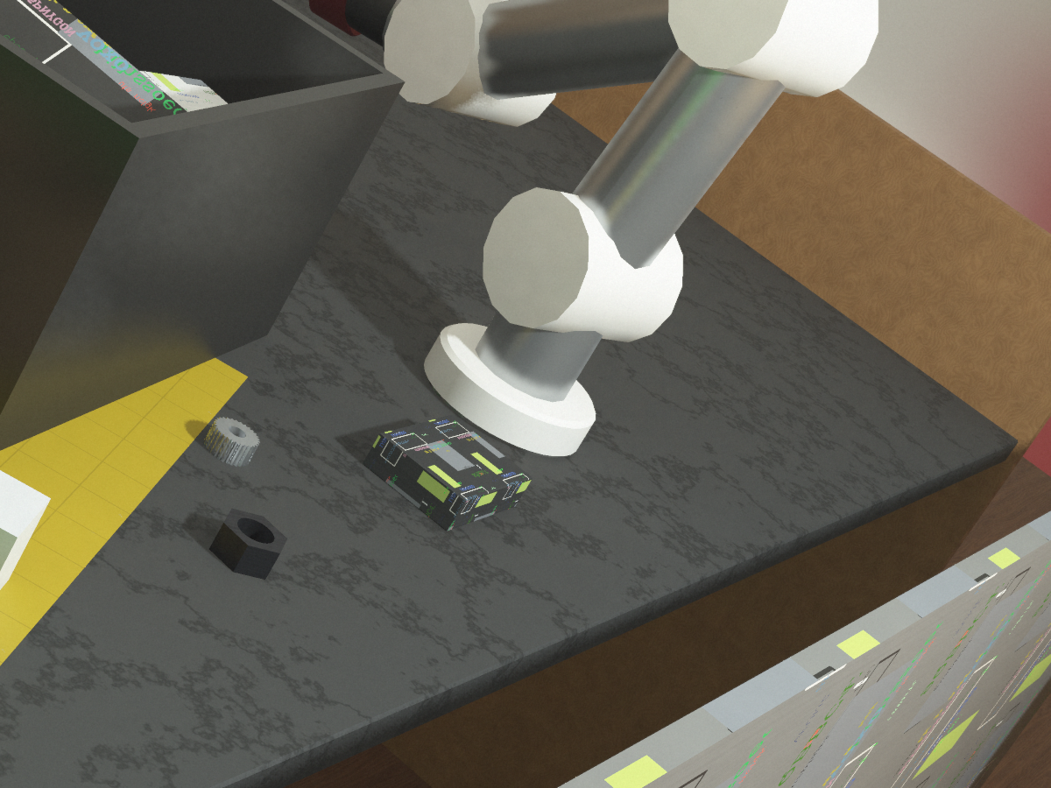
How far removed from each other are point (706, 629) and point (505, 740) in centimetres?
31.9

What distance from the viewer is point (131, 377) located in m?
1.458

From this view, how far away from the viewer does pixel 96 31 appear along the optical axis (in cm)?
165.2

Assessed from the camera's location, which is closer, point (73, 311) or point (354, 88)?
point (73, 311)

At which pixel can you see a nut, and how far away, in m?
(248, 544), 1.339 m

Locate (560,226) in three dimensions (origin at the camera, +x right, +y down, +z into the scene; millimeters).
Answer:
(26, -125, 1686)

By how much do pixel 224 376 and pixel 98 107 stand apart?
0.368 metres

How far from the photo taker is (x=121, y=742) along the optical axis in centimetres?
113.9

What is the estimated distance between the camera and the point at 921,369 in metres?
2.536

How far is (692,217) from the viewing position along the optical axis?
2.595 metres

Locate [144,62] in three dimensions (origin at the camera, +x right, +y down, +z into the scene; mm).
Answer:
(-278, -241, 1645)

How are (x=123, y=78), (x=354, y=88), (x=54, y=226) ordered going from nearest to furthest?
(x=54, y=226) < (x=123, y=78) < (x=354, y=88)

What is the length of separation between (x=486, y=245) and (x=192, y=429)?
1.134ft

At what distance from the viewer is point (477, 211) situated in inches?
86.56

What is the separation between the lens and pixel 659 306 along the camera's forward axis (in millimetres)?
1742

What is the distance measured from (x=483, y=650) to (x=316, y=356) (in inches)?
13.82

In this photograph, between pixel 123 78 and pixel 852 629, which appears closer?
pixel 852 629

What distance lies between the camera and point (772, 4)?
1573mm
